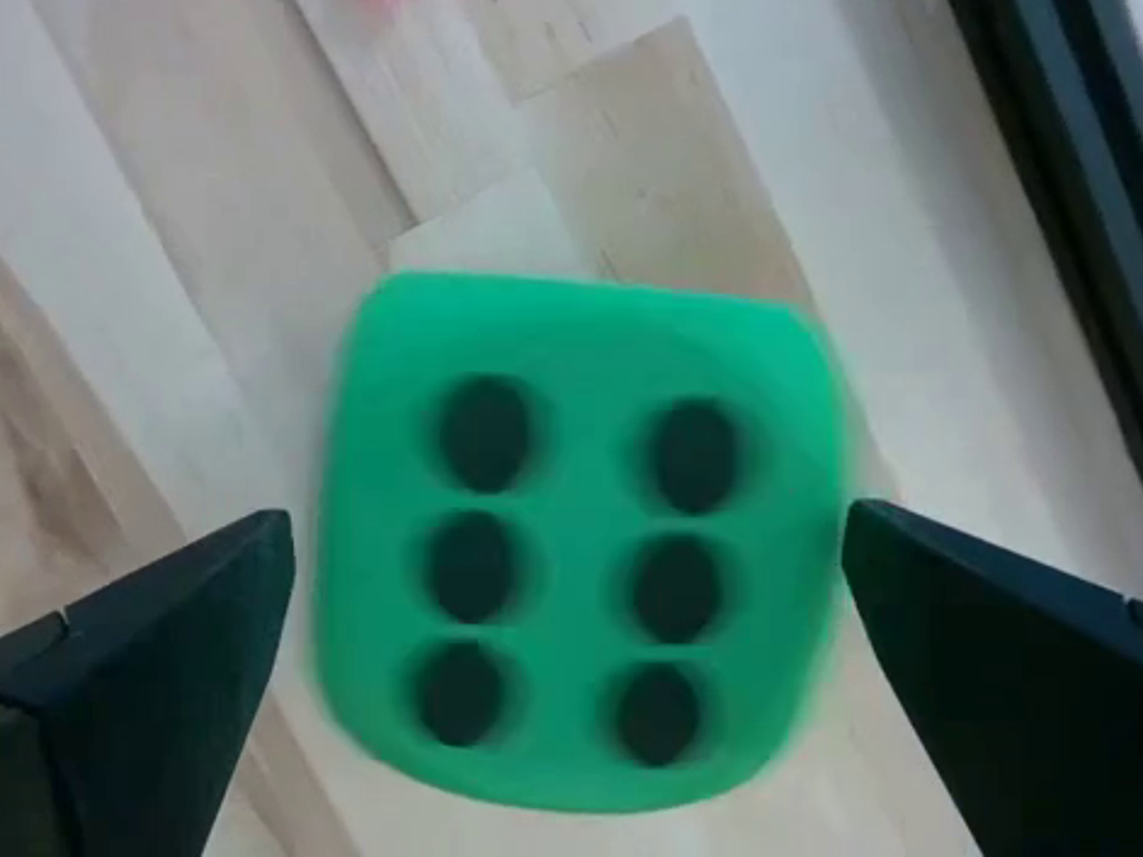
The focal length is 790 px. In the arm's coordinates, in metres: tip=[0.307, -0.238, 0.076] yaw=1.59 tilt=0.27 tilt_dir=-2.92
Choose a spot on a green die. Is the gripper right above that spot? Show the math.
Green die: pixel (578, 520)
Going straight down, the gripper lands at: (587, 549)
Offset right in the image ≈ -0.001 m
Offset up in the image ≈ 0.004 m
Image right, in the arm's axes = (cos(yaw), sin(yaw)) = (cos(1.59), sin(1.59)) = (-0.019, 1.000)
Image up, in the arm's axes = (-sin(yaw), cos(yaw)) = (-1.000, -0.019)
Move = offset right × image right + offset up × image up = -0.001 × (-0.019, 1.000) + 0.004 × (-1.000, -0.019) = (-0.004, -0.001) m
Goal = tip + move = (0.307, -0.238) + (-0.004, -0.001) = (0.303, -0.239) m
Length of the move = √((-0.004)² + (-0.001)²) = 0.004 m
Lined up (within 0.02 m)? 0.004 < 0.02, so yes
